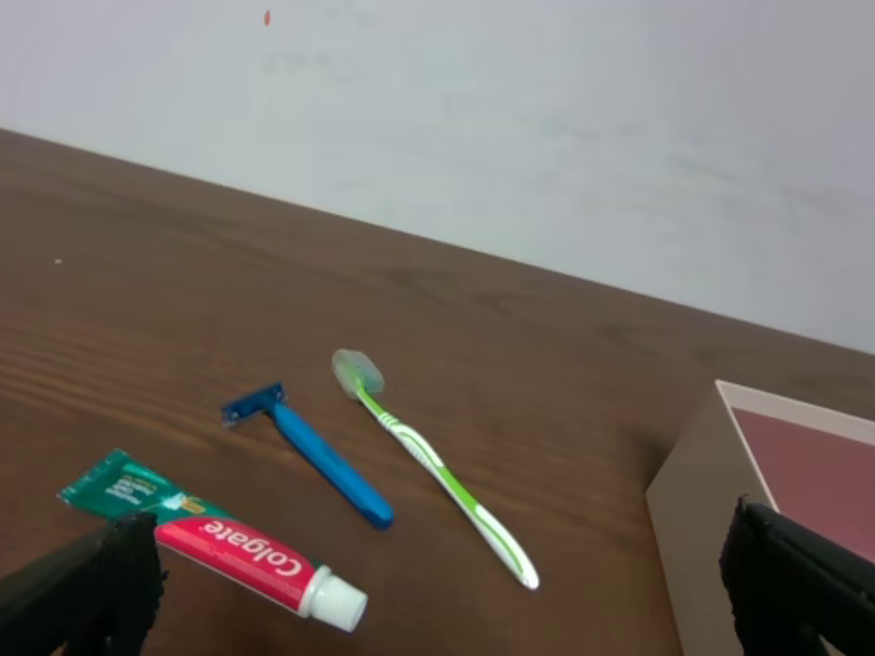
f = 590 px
Is the toothpaste tube lost if only the right half of the frame is kept?
yes
If the toothpaste tube were moved farther out on its current side of the gripper, which way would it go in the image, left or right?
left
